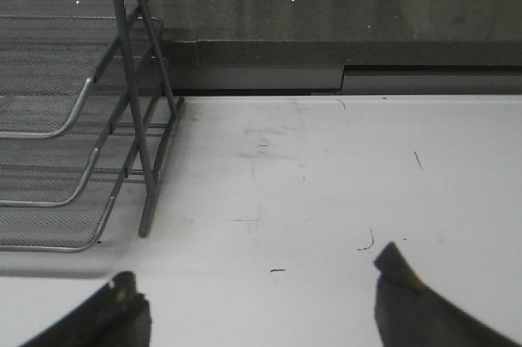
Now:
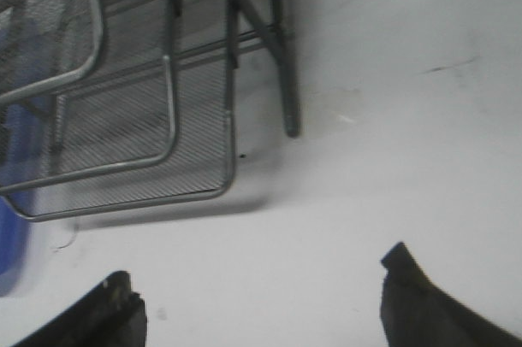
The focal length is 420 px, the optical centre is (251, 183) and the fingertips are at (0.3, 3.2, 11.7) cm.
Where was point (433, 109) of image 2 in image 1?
[231, 239]
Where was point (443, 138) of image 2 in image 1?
[233, 255]
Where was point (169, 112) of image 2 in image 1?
[81, 178]
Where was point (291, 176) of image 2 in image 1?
[131, 260]
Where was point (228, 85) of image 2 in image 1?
[117, 184]
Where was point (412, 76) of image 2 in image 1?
[224, 220]
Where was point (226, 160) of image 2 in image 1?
[96, 228]
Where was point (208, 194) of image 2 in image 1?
[71, 249]
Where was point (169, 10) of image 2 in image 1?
[107, 130]
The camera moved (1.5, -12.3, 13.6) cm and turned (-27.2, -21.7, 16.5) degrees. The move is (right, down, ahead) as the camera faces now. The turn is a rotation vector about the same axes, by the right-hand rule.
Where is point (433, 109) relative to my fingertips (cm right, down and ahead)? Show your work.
In image 1: (231, 239)
Lens distortion: small
Without the rotation = (231, 239) rotated by (27.2, 21.7, -16.5) degrees = (387, 9)
Parallax in y = 9 - 109 = -100 px
Pixels from centre = 9 - 183 = -174 px
Depth = (focal length * move down - pixels from centre * move ahead) / parallax = (420 * (-12.3) - (-174) * 13.6) / (-100) = (-5166 - (-2366.4)) / (-100) = -2799.6 / (-100) = 28.0 cm
Right of the camera = (x - centre x) * depth / focal length = (433 - 251) * 28.0 / 420 = 12.1 cm
Down from the camera = (y - centre y) * depth / focal length = (109 - 183) * 28.0 / 420 = -4.9 cm
Offset = (right, down, depth) - fingertips = (12.1, -4.9, 28.0) - (0.3, 3.2, 11.7) = (11.8, -8.1, 16.3) cm
Between the fingers? no
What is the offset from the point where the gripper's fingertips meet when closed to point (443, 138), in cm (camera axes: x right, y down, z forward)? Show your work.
In image 1: (233, 255)
Lens distortion: small
Without the rotation = (233, 255) rotated by (27.2, 21.7, -16.5) degrees = (393, 26)
Parallax in y = 26 - 138 = -112 px
Pixels from centre = 26 - 183 = -157 px
Depth = (focal length * move down - pixels from centre * move ahead) / parallax = (420 * (-12.3) - (-157) * 13.6) / (-112) = (-5166 - (-2135.2)) / (-112) = -3030.8 / (-112) = 27.1 cm
Right of the camera = (x - centre x) * depth / focal length = (443 - 251) * 27.1 / 420 = 12.4 cm
Down from the camera = (y - centre y) * depth / focal length = (138 - 183) * 27.1 / 420 = -2.9 cm
Offset = (right, down, depth) - fingertips = (12.4, -2.9, 27.1) - (0.3, 3.2, 11.7) = (12.1, -6.1, 15.4) cm
Between the fingers? no
